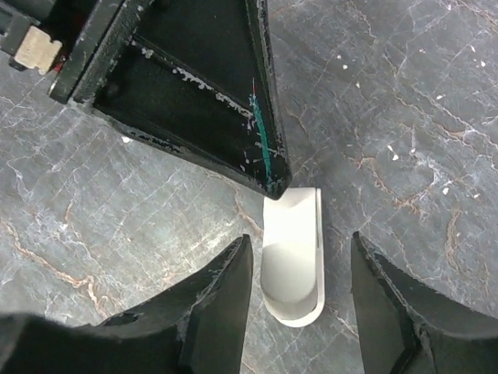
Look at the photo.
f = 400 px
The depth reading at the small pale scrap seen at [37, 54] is 9.1 centimetres.
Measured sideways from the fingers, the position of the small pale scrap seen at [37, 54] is 6.1 centimetres left.
